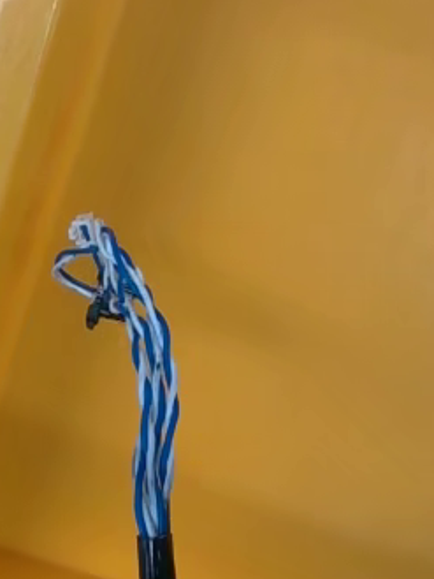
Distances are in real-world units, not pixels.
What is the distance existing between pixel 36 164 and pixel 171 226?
6.6cm

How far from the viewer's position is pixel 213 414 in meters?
0.231

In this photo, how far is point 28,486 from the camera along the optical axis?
0.232 m

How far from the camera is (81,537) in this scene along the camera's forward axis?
0.237m

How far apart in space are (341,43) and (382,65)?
0.044 ft

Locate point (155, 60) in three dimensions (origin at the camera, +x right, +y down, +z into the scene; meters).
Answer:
(-0.018, -0.065, 0.209)

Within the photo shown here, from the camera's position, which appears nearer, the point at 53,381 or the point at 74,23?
the point at 74,23

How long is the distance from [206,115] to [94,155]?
35mm

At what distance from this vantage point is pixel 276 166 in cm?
21.7

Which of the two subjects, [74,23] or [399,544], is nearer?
[74,23]

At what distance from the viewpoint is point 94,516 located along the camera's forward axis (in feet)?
0.773

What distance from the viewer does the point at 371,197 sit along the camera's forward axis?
22.0 cm

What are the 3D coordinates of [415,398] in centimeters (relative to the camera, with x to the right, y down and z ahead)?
(6.6, 3.7, 23.4)

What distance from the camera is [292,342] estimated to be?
0.227 metres

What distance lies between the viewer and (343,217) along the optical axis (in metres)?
0.221

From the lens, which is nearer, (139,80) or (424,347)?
(139,80)

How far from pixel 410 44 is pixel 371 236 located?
5.5cm
